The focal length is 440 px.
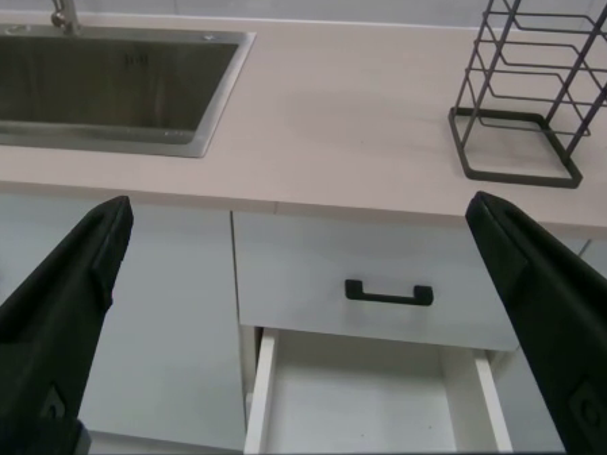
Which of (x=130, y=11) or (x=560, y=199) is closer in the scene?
(x=560, y=199)

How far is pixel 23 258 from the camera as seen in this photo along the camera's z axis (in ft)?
1.779

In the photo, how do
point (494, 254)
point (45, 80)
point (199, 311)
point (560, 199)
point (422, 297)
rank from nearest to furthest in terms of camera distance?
1. point (494, 254)
2. point (560, 199)
3. point (422, 297)
4. point (199, 311)
5. point (45, 80)

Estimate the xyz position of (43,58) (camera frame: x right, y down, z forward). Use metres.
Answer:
(-0.494, -0.322, 0.816)

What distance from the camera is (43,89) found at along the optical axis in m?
0.850

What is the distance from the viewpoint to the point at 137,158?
1.594 feet

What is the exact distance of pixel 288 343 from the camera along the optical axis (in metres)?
0.773

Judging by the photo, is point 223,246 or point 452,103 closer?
point 223,246

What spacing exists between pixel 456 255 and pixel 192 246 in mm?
295

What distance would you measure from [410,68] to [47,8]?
766 millimetres

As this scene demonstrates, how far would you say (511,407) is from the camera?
701 mm

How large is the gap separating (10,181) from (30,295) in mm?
445

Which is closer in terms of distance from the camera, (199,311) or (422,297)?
(422,297)

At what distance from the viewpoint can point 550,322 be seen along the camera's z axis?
9.7cm

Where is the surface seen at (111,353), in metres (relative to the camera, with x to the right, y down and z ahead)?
(-0.297, 0.196, 0.661)

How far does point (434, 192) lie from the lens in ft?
1.535

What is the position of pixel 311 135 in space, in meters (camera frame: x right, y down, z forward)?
(0.009, -0.111, 0.546)

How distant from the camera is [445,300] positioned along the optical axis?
0.545 metres

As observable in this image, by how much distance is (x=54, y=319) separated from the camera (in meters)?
0.081

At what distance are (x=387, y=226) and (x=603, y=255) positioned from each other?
0.230 metres

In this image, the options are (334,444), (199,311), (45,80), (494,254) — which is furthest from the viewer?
(45,80)

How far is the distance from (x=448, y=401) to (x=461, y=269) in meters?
0.310

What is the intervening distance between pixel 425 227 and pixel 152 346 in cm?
43.0
